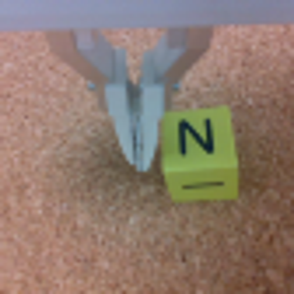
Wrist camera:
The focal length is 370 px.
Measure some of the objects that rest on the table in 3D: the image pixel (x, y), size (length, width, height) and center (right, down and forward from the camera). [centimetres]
- yellow cube: [197, 148], [3.6, 3.5, 3.4], [2.7, 0.5, 18.9] cm

